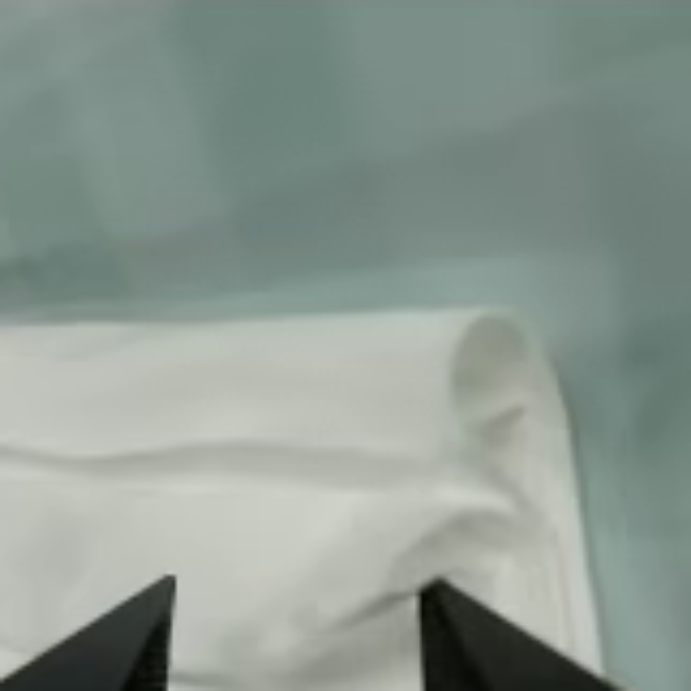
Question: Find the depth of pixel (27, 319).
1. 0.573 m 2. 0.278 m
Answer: 2. 0.278 m

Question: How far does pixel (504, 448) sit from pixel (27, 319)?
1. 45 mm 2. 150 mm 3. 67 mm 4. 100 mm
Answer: 2. 150 mm

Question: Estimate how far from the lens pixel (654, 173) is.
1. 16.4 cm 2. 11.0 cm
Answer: 1. 16.4 cm

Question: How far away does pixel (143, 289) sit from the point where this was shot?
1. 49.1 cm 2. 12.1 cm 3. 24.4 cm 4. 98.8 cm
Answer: 3. 24.4 cm

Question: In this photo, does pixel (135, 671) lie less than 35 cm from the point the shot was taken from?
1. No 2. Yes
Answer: 2. Yes

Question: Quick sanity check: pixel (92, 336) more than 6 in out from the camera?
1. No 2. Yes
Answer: 2. Yes

